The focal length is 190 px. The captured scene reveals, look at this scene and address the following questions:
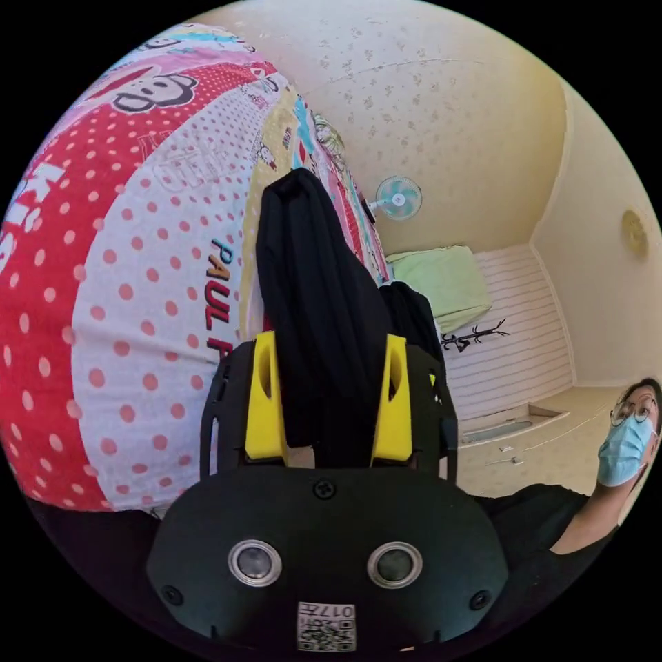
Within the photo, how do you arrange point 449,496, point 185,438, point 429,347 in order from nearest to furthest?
1. point 449,496
2. point 185,438
3. point 429,347

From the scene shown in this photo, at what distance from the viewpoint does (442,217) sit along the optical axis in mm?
1670

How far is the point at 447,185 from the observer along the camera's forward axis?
127.4 cm

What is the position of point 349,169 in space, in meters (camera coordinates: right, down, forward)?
(0.117, -1.300, 1.183)

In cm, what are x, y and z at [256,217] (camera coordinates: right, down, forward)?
(-8.1, -12.3, 16.9)

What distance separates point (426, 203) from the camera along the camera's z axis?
1.51 meters

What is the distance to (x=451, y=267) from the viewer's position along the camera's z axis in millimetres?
2055

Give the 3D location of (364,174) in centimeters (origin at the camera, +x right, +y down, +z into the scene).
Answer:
(23.7, -130.2, 123.2)

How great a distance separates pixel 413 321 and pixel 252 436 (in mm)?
609

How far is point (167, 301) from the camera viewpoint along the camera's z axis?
84 millimetres

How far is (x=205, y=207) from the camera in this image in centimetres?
11.7

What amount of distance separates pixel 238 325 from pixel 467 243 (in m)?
2.89

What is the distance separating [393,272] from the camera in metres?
2.27

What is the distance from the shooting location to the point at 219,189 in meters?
0.13

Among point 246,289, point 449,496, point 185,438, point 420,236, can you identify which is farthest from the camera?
point 420,236

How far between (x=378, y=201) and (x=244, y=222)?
1545mm

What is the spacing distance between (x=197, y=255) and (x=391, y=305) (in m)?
0.55

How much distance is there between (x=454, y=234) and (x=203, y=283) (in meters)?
2.63

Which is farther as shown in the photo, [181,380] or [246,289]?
[246,289]

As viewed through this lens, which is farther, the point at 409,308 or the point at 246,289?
the point at 409,308

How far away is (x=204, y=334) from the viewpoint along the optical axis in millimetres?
105

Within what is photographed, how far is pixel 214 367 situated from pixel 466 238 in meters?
2.82

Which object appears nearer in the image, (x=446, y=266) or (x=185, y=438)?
(x=185, y=438)
